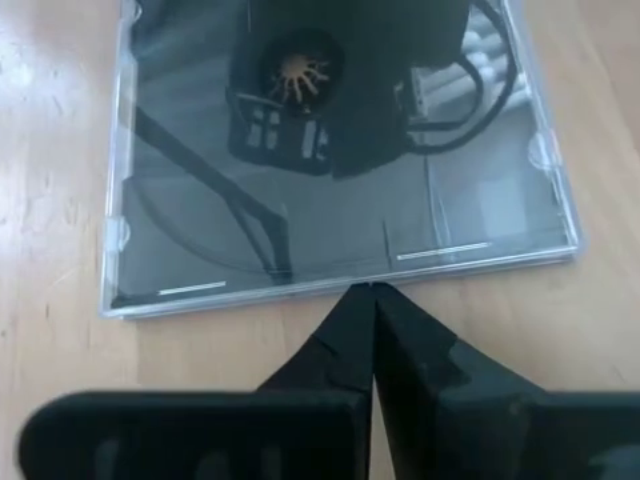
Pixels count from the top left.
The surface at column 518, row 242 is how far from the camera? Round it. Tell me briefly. Depth: 0.11 m.
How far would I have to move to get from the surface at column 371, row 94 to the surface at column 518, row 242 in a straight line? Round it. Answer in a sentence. It's about 0.06 m.
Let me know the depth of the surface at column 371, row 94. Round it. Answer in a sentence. The surface at column 371, row 94 sits about 0.13 m away.
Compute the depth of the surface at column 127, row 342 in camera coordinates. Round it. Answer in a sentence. It's about 0.13 m away.
